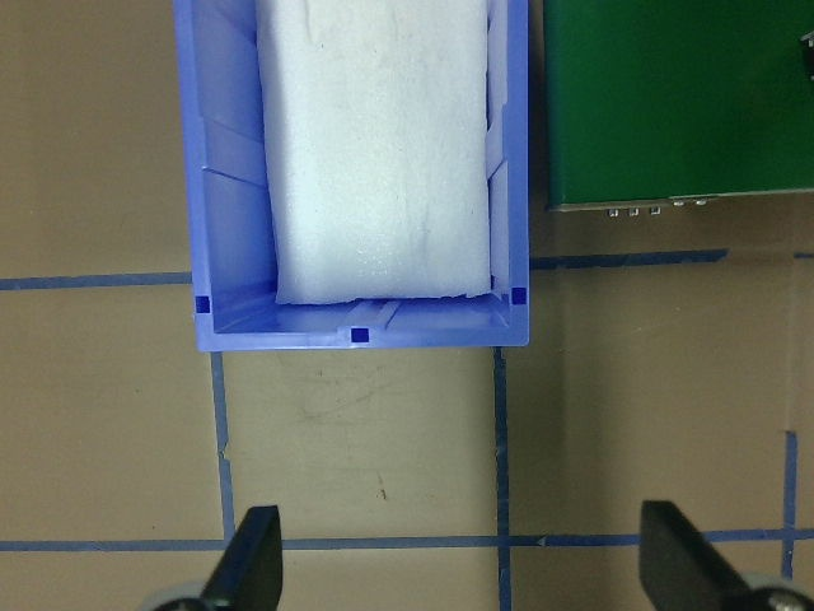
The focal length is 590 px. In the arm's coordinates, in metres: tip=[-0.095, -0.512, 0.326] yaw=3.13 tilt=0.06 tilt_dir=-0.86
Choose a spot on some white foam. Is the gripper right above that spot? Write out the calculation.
White foam: at (374, 83)
Where the gripper would land: (444, 349)
Gap right in the picture ≈ -0.049 m
Gap up in the picture ≈ 0.205 m
Picture right, in the arm's axes = (cos(yaw), sin(yaw)) = (cos(3.13), sin(3.13)) = (-1.000, 0.012)
Picture up, in the arm's axes = (-sin(yaw), cos(yaw)) = (-0.012, -1.000)
Move = gap right × picture right + gap up × picture up = -0.049 × (-1.000, 0.012) + 0.205 × (-0.012, -1.000) = (0.047, -0.206) m
New position = tip + move = (-0.095, -0.512) + (0.047, -0.206) = (-0.048, -0.718) m
Length of the move = √(0.047² + (-0.206)²) = 0.211 m
Lined up (within 0.02 m)? 0.211 ≥ 0.02, so no
